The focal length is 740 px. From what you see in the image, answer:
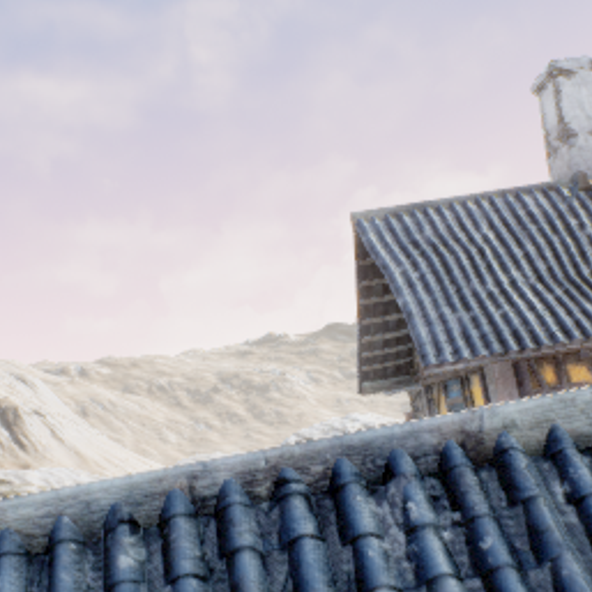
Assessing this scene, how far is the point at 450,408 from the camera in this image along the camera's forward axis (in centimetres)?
1317

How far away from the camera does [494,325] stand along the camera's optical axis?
1088 cm

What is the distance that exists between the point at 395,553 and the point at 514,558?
14.8 inches

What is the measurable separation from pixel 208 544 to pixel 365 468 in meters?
0.59

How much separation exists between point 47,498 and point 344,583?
102cm

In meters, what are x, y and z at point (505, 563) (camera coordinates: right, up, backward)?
(0.65, -0.83, -2.19)

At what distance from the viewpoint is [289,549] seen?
2.27 m

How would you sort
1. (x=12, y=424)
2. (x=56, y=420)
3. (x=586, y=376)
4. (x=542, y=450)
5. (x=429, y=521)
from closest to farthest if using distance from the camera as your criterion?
1. (x=429, y=521)
2. (x=542, y=450)
3. (x=586, y=376)
4. (x=12, y=424)
5. (x=56, y=420)

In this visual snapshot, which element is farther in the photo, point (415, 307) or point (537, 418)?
point (415, 307)

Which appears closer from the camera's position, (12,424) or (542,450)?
(542,450)

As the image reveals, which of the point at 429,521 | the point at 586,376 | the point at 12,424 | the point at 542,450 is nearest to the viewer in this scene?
the point at 429,521

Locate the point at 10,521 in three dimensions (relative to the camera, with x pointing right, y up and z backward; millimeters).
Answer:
(-940, -754, -2354)

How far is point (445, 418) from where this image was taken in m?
2.56

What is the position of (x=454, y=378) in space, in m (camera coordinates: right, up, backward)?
(2.75, -1.51, -12.69)

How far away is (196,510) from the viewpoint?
2405mm

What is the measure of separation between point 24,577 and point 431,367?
8549mm

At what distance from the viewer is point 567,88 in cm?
1440

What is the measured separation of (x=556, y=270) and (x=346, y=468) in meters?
10.4

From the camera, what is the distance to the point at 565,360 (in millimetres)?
11015

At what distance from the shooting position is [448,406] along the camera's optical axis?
13.2 meters

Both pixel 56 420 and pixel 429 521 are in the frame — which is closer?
pixel 429 521

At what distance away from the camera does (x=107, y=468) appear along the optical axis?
2577 inches

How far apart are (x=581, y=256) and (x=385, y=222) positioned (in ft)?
10.9
